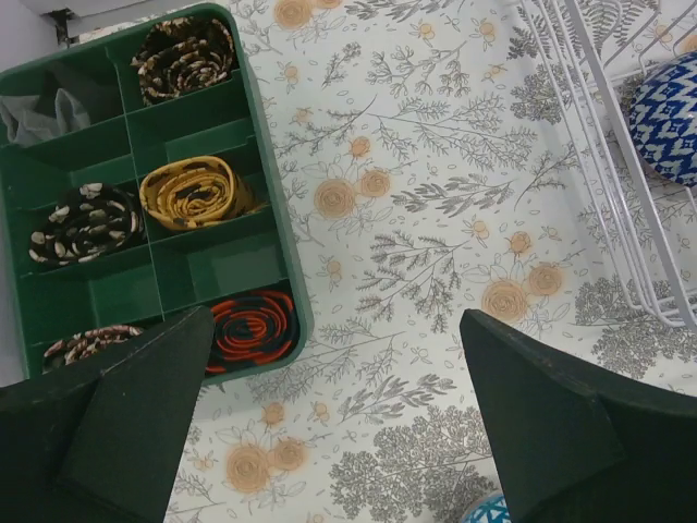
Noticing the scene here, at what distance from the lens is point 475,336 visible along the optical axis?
136mm

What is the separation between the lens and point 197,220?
384 millimetres

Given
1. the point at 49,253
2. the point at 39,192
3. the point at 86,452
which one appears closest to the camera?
the point at 86,452

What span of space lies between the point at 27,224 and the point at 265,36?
0.317m

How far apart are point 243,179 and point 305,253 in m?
0.100

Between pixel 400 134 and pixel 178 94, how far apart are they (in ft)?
0.728

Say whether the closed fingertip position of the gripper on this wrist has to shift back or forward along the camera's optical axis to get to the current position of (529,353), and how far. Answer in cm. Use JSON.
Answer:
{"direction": "back", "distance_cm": 4.9}

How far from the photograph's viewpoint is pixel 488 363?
0.409ft

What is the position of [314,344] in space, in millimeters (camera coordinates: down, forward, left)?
(76, 408, 25)

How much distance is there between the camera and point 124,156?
46.0 centimetres

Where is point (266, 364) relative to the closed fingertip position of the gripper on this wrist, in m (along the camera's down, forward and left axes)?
(0.062, 0.196, 0.058)

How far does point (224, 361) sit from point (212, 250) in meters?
0.124

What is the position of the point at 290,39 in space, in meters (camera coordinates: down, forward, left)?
(-0.252, 0.474, 0.055)

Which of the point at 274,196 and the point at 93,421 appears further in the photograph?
the point at 274,196

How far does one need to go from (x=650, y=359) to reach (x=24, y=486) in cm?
42.5

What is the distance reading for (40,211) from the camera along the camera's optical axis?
425 mm

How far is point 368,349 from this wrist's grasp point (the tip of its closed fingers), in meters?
0.257

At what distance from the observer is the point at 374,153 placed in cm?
42.9

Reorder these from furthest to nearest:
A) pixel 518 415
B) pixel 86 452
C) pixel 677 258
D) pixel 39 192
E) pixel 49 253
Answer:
1. pixel 39 192
2. pixel 49 253
3. pixel 677 258
4. pixel 518 415
5. pixel 86 452

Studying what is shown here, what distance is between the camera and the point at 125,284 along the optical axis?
0.444 m

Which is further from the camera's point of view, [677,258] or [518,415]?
[677,258]

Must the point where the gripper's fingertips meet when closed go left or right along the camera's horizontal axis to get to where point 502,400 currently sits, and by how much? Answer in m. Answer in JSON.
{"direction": "right", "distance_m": 0.045}

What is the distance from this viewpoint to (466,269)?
393 millimetres

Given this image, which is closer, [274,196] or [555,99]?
[274,196]

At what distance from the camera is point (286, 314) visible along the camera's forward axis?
365 mm

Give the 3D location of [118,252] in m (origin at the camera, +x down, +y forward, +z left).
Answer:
(-0.013, 0.403, 0.210)

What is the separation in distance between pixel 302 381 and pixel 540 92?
14.17 inches
